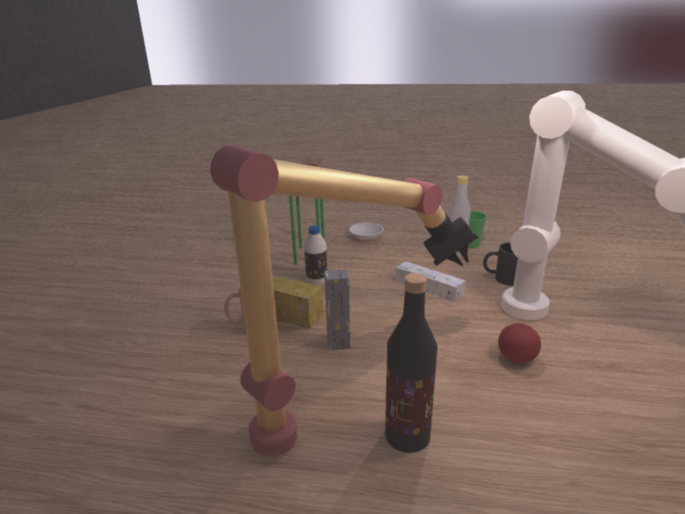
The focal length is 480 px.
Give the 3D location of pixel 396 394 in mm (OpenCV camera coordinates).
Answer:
(82, 211, 741)

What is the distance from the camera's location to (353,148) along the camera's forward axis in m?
2.645

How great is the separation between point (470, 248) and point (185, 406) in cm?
94.3

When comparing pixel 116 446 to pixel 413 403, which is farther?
pixel 116 446

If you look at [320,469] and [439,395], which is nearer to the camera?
[320,469]

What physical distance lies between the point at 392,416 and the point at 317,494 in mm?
161

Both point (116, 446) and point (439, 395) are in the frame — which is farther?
point (439, 395)

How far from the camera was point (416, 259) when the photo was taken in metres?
1.412

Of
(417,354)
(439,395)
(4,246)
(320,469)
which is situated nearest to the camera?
(417,354)

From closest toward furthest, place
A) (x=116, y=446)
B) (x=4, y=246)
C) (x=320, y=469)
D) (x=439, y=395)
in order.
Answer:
(x=320, y=469) → (x=116, y=446) → (x=439, y=395) → (x=4, y=246)

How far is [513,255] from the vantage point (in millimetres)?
1223

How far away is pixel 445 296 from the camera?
1206 millimetres

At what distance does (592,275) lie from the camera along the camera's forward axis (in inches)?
51.25

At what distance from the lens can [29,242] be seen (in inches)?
62.41

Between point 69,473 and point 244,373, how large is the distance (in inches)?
12.49

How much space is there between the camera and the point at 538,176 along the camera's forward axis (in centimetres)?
99.6

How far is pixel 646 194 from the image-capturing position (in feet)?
6.165

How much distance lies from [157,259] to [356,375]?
79.8 centimetres

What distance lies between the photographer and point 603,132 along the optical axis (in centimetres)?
89.5

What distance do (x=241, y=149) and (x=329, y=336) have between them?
0.519 meters

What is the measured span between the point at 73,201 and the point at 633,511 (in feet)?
6.682

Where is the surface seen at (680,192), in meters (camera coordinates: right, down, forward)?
(0.583, -0.112, 0.834)

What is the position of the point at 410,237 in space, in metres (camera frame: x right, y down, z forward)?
(0.218, -0.062, 1.551)
